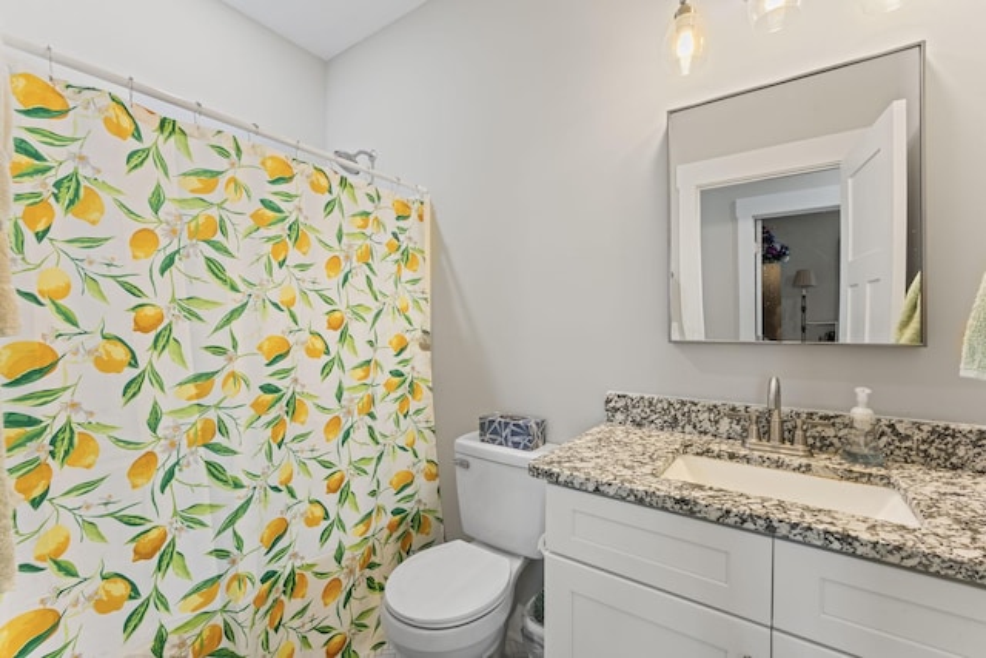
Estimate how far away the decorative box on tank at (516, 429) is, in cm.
163.3
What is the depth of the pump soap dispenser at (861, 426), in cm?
107.4
